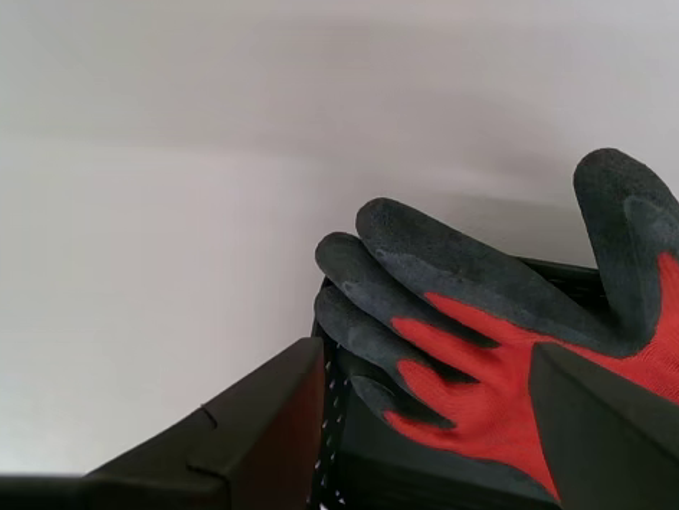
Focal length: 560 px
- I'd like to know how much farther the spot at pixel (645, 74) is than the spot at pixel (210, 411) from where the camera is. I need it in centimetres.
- 19.4 cm
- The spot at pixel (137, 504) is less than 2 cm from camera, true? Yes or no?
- No
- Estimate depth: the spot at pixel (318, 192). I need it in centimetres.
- 30.6 cm
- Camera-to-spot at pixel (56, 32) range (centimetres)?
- 36.7 cm
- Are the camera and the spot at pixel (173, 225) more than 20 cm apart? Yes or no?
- Yes
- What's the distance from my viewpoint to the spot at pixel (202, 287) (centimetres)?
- 31.7 cm
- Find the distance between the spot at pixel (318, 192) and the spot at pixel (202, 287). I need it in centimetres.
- 8.5 cm
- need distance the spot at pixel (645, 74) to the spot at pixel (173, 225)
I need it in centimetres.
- 26.5 cm
